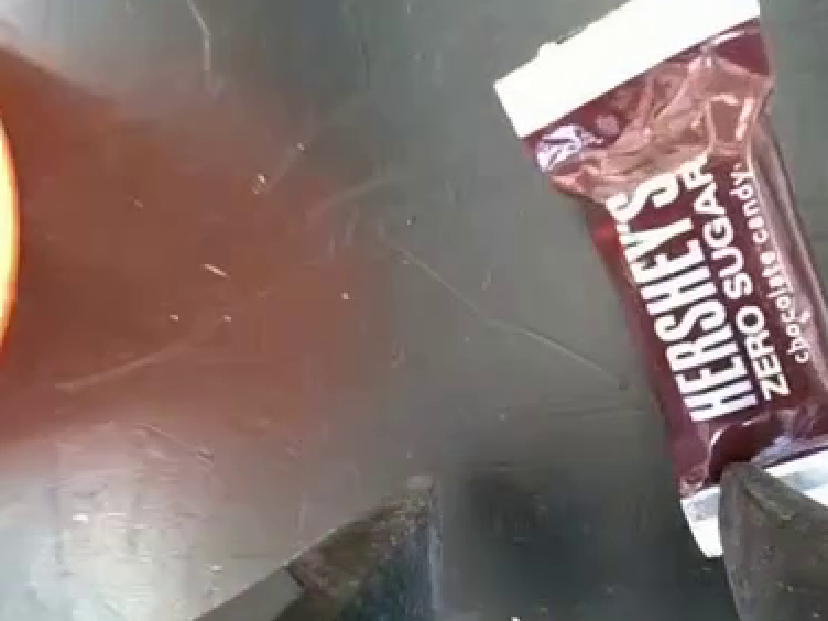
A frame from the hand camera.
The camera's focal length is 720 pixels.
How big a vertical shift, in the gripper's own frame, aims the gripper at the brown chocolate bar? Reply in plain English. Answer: Should be 59 millimeters up.
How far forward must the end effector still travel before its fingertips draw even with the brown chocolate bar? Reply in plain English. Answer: 22 millimeters from the fingertips.
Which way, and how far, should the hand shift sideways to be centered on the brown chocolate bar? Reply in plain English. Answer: Approximately 9 millimeters to the right.
